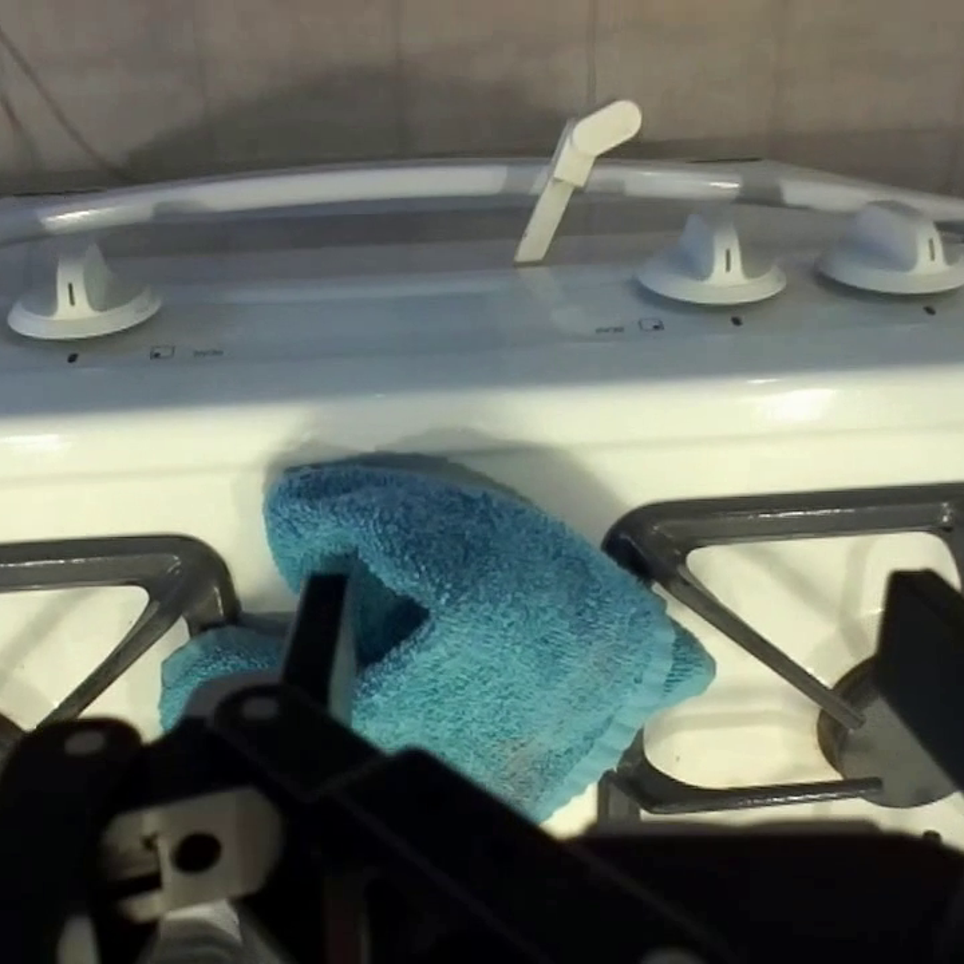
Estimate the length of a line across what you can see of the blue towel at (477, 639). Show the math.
Actual span: about 14.4 cm
Opposite edges: (272, 490), (625, 747)
Span in pixels = sqrt((625 - 272)^2 + (747 - 490)^2) = 437 px
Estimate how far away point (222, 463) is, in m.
0.345
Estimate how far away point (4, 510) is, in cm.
34.8
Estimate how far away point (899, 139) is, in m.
1.165
